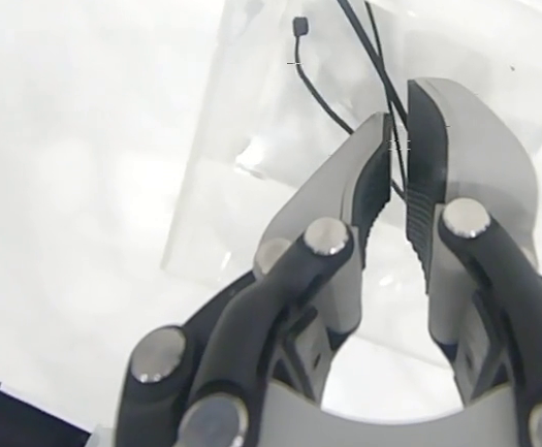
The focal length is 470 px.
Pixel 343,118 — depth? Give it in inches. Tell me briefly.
5.6 in.
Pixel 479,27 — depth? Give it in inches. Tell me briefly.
4.2 in.
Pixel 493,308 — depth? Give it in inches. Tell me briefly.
2.8 in.
